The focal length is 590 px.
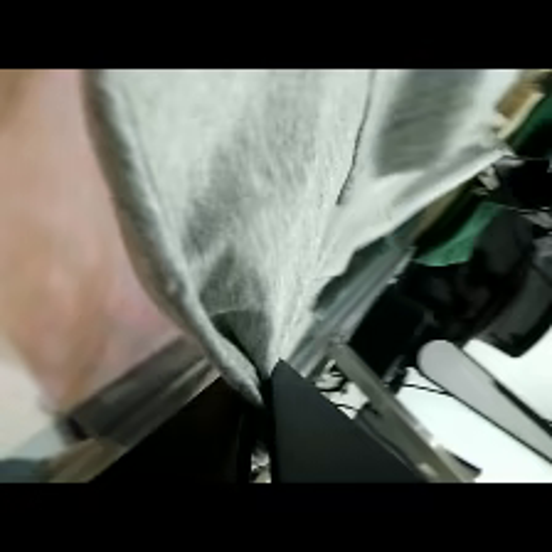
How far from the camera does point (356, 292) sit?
0.724 metres

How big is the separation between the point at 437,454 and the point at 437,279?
122.6cm

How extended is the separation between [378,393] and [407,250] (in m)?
0.369

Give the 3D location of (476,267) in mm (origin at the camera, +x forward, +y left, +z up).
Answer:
(1674, -621, 51)

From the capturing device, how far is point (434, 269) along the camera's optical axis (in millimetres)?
1729

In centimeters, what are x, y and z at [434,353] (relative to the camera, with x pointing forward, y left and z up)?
(75.9, -22.8, -8.8)

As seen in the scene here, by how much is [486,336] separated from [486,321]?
0.235 feet

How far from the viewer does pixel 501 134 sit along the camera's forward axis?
32.59 inches

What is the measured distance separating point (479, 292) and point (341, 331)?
44.88 inches

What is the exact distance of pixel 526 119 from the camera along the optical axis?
0.818 metres

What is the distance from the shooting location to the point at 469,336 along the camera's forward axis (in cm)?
167.1

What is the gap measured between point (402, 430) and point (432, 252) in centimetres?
44.5

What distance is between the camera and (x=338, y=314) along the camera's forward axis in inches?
26.85

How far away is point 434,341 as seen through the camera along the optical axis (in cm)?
75.9

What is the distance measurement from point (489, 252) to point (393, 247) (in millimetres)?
927

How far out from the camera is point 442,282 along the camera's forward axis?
171.8 cm

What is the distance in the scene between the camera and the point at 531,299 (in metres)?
1.641

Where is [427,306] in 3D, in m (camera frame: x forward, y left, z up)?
(1.736, -0.499, -0.063)
